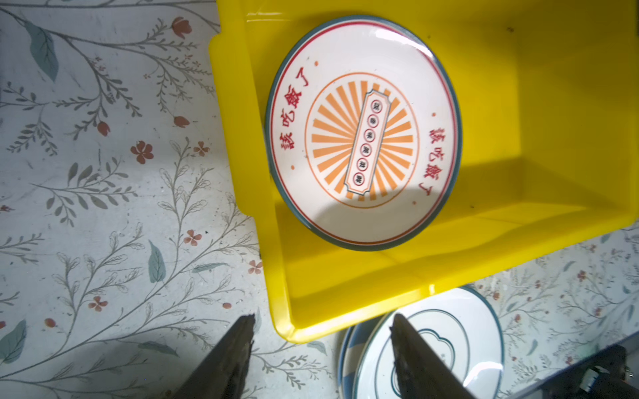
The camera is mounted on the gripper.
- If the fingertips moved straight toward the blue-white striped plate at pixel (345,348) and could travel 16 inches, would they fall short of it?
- No
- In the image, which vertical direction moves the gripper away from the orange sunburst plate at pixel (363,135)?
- Down
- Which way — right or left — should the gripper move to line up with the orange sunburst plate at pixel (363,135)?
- Right
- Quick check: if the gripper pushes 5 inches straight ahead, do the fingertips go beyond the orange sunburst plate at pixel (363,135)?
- No
